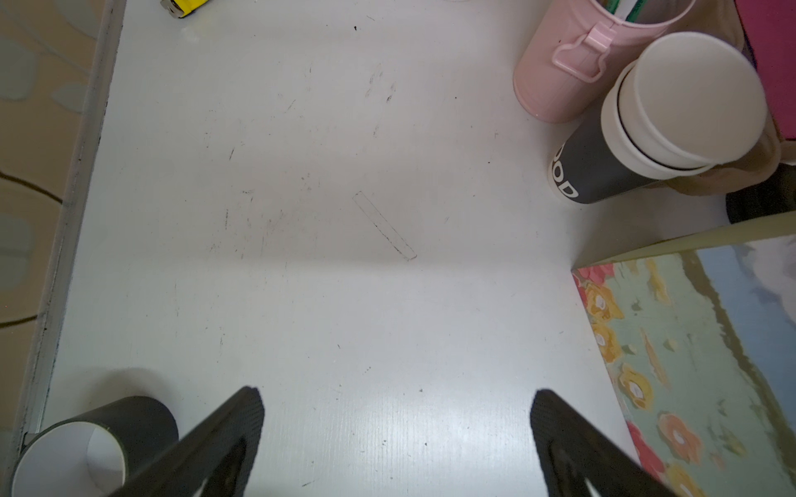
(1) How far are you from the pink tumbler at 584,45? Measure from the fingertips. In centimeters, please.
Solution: 29.0 cm.
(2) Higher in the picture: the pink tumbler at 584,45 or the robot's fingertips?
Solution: The pink tumbler at 584,45.
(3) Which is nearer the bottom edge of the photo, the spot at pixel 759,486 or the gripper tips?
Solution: The spot at pixel 759,486.
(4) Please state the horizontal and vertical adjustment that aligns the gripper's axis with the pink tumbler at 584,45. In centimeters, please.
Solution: 15.5 cm right, 12.4 cm up.
